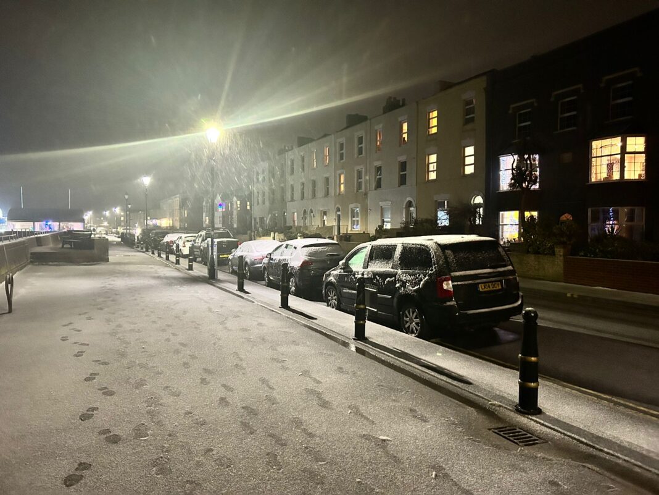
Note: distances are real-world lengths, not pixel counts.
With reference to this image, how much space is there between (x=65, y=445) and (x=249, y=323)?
581 centimetres

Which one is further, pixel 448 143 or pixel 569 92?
pixel 448 143

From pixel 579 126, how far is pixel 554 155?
1794mm

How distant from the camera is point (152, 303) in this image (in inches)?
502

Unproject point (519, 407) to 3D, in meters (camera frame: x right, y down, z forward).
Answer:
(1.99, 1.67, 4.98)

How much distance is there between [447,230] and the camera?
25.5 m

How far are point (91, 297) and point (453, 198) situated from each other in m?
21.7

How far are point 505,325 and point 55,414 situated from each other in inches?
315

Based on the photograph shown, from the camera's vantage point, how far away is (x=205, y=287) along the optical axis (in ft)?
54.6

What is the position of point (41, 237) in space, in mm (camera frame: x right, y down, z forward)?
(-22521, -772, 37281)

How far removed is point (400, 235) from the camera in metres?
28.8

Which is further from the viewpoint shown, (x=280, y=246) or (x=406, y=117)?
(x=406, y=117)

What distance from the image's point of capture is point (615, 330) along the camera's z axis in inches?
370

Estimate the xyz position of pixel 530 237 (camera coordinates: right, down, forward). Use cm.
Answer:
(835, -41, 1981)

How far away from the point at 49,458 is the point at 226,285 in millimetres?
12635

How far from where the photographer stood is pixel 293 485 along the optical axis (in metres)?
3.60

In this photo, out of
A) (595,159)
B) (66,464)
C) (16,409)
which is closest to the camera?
(66,464)

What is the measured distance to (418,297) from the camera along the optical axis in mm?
8211

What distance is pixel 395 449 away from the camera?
419 cm

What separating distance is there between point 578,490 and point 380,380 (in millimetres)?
2846

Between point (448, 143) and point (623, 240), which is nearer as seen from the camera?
point (623, 240)

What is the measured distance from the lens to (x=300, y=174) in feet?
166

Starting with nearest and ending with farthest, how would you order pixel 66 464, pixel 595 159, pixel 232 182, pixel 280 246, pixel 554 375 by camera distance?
1. pixel 66 464
2. pixel 554 375
3. pixel 280 246
4. pixel 595 159
5. pixel 232 182
